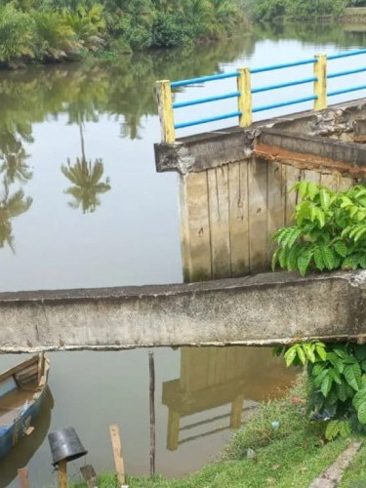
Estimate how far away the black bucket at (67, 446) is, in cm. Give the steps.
Edges: (51, 462), (87, 450)
Actual size ~ 27.9 cm
Size in pixels = sqrt((87 - 51)**2 + (462 - 450)**2) = 38 px
Focal length ~ 700 px
Depth = focal length * actual size / size in pixels = 700 * 27.9 / 38 = 513.9 cm
